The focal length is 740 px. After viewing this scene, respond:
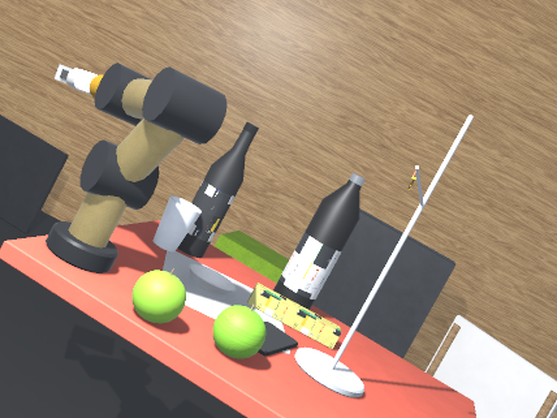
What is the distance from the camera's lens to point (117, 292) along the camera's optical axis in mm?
1135

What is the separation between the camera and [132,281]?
1.212 meters

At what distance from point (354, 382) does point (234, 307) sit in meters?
0.286

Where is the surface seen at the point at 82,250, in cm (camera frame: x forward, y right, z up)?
(113.4, -30.0, -6.3)

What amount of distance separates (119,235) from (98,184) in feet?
1.042

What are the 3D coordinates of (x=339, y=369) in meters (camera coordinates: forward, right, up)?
(1.293, 0.104, -0.276)

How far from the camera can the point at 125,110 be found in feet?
3.951

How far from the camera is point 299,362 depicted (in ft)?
4.078

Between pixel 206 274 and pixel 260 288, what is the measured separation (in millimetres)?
109

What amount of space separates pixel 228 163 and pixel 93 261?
0.457 m

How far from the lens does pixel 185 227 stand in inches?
58.27

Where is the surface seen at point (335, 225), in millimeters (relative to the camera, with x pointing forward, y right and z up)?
(1508, 115, -34)

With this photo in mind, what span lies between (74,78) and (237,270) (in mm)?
555

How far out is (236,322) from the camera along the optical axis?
109.4 cm

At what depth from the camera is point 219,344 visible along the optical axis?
1.104 metres

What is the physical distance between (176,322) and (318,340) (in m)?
0.377

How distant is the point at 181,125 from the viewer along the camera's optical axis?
1.051 m

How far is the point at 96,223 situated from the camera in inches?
45.34
